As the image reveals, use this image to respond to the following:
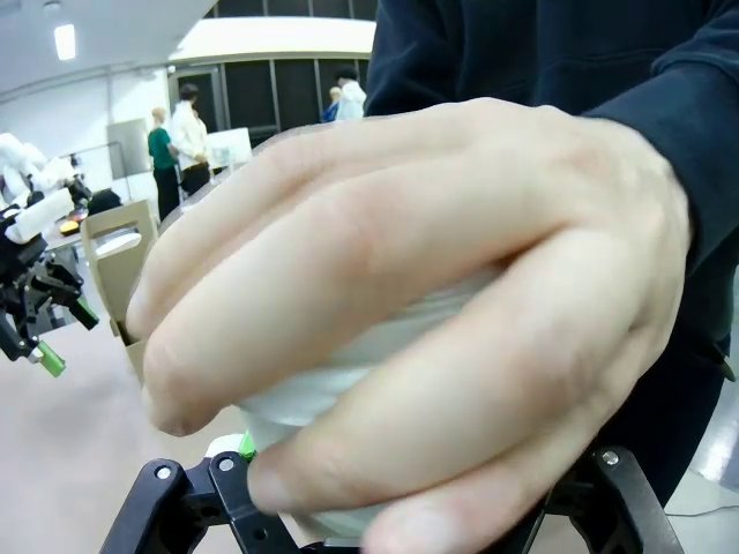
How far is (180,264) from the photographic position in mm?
82

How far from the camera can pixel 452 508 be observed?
6.4 cm

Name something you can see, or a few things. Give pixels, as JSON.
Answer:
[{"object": "cup", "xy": [334, 399]}]

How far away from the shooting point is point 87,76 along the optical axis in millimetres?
4449

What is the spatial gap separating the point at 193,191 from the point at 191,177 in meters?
0.186

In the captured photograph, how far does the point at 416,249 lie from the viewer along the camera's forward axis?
65 millimetres

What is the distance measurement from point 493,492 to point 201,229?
0.076 m

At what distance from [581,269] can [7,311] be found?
0.483 m

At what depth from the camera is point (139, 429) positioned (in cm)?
40.0

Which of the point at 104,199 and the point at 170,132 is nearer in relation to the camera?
the point at 104,199

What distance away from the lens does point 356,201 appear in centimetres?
6.4

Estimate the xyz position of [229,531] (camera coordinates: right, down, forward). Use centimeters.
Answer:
(-11.0, 19.3, 27.9)

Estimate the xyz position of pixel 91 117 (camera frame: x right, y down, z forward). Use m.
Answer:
(-3.966, -2.424, 4.731)

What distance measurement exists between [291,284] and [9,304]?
437 millimetres

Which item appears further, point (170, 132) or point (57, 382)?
point (170, 132)

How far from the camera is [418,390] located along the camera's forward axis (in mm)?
62

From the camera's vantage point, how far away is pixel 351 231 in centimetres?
6.2

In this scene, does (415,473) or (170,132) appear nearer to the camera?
(415,473)
